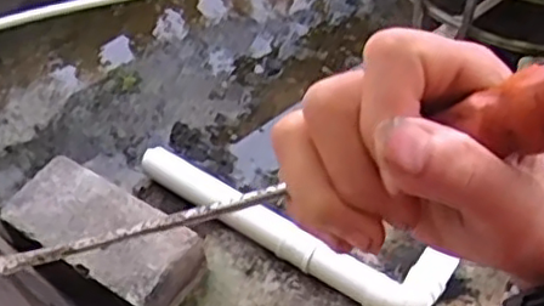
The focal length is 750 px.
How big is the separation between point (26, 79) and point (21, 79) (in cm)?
1.4

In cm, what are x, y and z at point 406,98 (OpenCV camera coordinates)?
(4.2, -1.7, 23.4)

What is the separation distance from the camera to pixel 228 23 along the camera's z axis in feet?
6.949

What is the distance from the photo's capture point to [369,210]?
248 mm

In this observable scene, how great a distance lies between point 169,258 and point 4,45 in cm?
96.8

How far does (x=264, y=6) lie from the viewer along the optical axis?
6.804 feet

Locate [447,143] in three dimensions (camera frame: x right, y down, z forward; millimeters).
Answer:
(53, -3, 223)

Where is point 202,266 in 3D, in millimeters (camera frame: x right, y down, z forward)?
(-145, 239, 1569)

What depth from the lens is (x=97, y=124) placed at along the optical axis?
1.929 meters

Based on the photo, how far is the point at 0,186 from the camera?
5.967ft

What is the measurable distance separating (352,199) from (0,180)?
172.0cm

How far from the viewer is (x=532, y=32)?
179.6 cm

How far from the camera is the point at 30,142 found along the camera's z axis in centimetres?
191.4

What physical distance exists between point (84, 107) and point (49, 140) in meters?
0.130

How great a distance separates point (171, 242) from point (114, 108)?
55.5 centimetres

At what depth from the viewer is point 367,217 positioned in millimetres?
249

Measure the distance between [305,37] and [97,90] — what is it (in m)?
0.561

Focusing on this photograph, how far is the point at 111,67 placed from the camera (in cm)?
206.2
